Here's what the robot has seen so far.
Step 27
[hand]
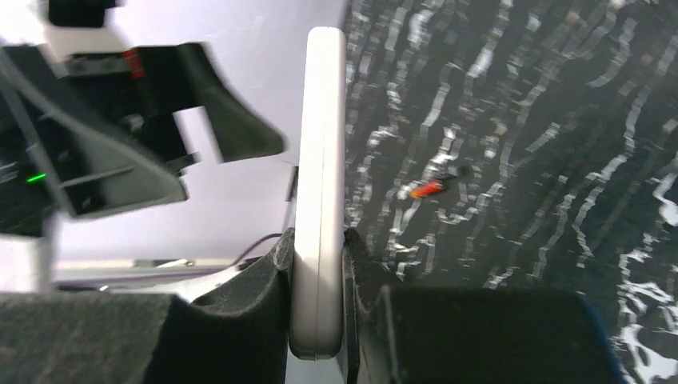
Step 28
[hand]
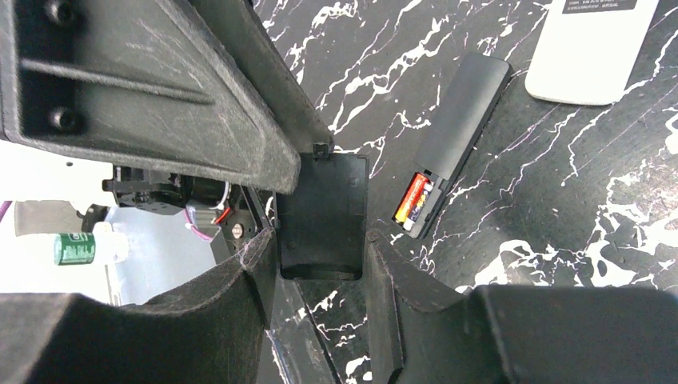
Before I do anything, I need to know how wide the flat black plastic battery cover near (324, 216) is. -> 4 cm
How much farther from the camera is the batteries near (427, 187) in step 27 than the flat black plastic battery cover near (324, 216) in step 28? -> 22 cm
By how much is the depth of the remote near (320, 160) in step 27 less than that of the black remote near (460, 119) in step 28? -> 14 cm
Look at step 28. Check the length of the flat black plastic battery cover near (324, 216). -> 5 cm
